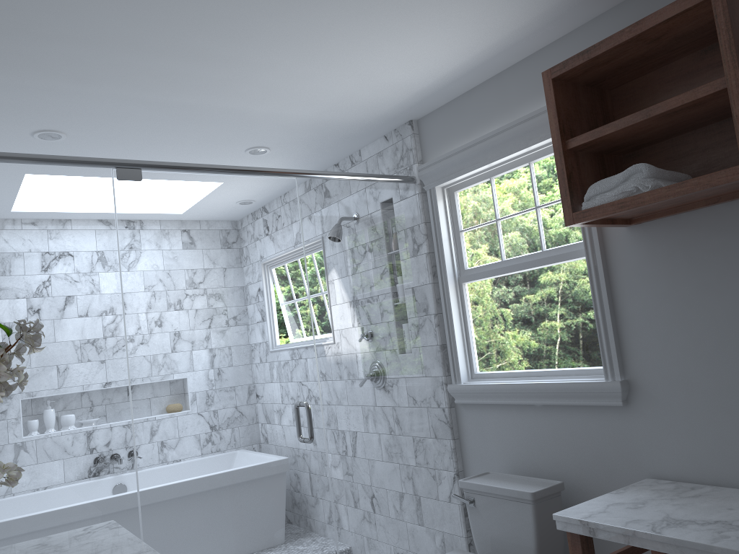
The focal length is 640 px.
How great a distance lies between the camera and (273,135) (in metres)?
3.42

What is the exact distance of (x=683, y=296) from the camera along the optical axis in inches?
89.3

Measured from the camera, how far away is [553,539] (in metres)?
2.59

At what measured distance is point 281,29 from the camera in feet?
7.61

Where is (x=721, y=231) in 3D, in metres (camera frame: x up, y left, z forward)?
(0.15, -1.18, 2.15)

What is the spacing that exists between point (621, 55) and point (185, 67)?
1.61 m

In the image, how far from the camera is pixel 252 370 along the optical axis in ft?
22.9

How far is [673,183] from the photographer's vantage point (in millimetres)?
2051

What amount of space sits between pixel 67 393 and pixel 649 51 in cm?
579

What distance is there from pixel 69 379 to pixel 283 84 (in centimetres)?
458

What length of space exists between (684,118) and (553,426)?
4.53ft

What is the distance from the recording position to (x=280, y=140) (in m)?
3.51

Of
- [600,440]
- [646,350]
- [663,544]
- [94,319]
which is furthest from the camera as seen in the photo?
[94,319]

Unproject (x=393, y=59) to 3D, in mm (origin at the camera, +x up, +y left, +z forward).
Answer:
(909, -101, 2674)

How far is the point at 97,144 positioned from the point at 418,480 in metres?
3.88

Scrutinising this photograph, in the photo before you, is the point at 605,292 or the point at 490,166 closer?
the point at 605,292

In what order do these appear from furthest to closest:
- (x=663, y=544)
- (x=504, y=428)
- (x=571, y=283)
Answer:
1. (x=571, y=283)
2. (x=504, y=428)
3. (x=663, y=544)

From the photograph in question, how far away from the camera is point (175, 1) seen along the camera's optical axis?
2.05 meters

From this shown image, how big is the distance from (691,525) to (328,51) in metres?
2.06

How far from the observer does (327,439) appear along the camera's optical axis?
601 centimetres

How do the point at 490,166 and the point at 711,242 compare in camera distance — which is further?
the point at 490,166

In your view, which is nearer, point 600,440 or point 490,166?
point 600,440

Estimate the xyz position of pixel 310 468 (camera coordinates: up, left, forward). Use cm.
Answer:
(-181, 55, 604)
